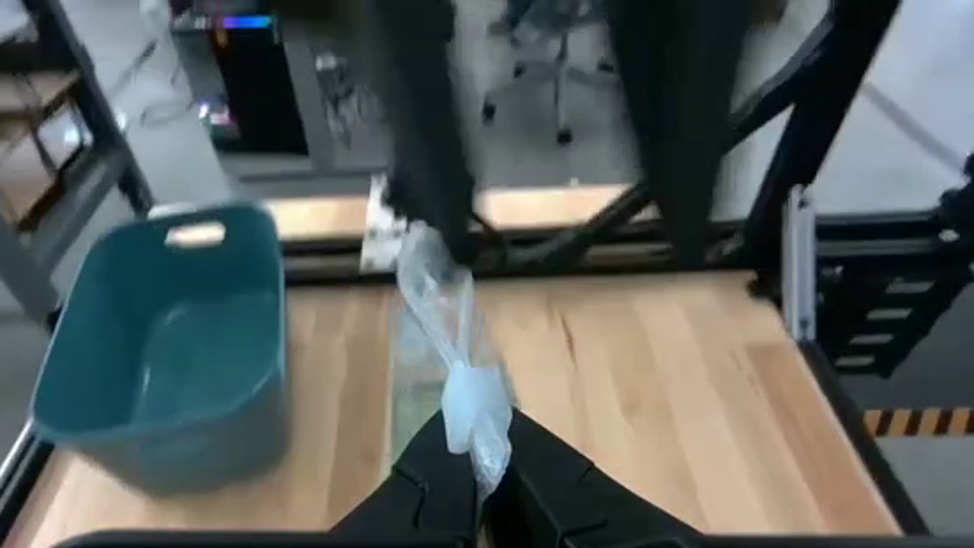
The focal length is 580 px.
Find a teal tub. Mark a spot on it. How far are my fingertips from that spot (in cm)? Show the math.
Where the fingertips would meet: at (479, 423), depth ~ 11.0 cm
Teal tub: at (161, 400), depth ~ 57.8 cm
Ahead = object depth - fingertip depth = 57.8 - 11.0 = 46.8 cm
Right of the fingertips ~ -27.9 cm
Down from the fingertips ~ 5.9 cm
Straight-line distance = sqrt(ahead**2 + right**2 + down**2) = sqrt(46.8**2 + (-27.9)**2 + 5.9**2) = 54.8 cm
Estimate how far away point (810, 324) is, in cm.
57.9
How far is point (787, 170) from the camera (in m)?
0.56
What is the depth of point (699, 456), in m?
0.49
